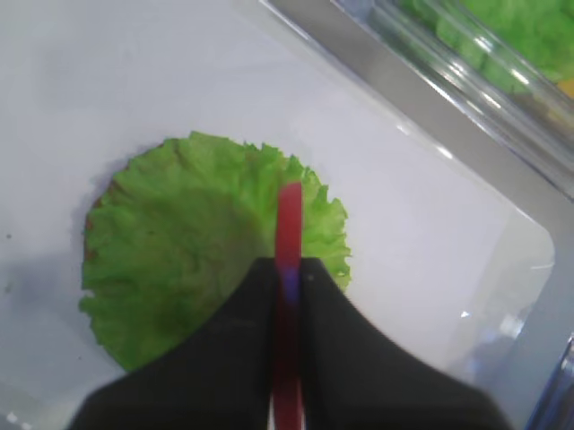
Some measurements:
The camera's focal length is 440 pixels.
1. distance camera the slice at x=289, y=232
12.0 centimeters
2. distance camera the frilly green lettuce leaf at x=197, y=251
19.2 centimeters
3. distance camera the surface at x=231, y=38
22.3 centimeters
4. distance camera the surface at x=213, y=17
22.1 centimeters
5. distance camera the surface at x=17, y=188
19.2 centimeters
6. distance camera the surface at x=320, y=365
6.7 centimeters
